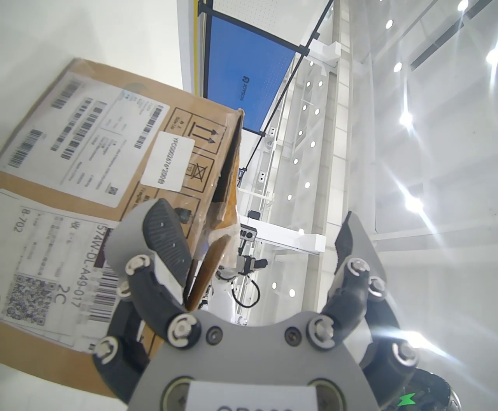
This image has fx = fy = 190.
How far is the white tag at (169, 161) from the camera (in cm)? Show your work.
Physical size ≈ 2.9 cm
Edge pixels: (150, 156), (186, 167)
Apparent size = sqrt((186 - 150)^2 + (167 - 156)^2) = 38 px
Depth = focal length * physical size / apparent size = 190 * 2.9 / 38 = 14.5 cm
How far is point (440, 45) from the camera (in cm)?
353.9
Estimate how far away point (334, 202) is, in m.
5.66
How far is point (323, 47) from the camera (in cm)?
561.8
